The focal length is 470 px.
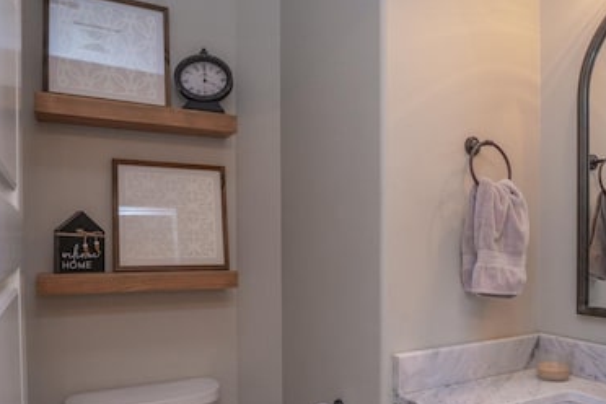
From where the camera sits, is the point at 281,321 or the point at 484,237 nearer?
the point at 484,237

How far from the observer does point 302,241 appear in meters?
1.66

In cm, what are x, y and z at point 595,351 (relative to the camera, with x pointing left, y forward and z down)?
(-84, 123, 43)

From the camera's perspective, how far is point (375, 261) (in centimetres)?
122

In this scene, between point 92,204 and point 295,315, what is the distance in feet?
2.63

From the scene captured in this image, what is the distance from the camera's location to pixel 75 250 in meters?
1.64

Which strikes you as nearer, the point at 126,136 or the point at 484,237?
the point at 484,237

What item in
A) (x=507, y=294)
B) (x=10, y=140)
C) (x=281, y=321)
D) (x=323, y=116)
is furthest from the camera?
(x=281, y=321)

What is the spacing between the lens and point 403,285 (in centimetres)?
121

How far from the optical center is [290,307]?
5.69 feet

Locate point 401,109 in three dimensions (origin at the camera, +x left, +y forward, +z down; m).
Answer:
(-0.26, 1.23, -0.24)

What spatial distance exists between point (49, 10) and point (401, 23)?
1176mm

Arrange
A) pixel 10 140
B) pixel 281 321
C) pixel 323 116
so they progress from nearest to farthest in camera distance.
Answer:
pixel 10 140 → pixel 323 116 → pixel 281 321

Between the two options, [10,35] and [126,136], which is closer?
[10,35]

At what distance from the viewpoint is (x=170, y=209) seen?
1793mm

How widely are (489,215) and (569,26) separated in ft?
2.24

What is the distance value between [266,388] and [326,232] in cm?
74

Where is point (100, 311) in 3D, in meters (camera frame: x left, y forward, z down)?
(0.69, 1.70, 0.39)

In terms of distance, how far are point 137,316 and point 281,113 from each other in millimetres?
918

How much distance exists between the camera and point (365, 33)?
1308mm

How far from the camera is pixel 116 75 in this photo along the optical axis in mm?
1762

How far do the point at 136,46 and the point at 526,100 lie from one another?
136cm

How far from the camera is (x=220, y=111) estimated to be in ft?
5.96
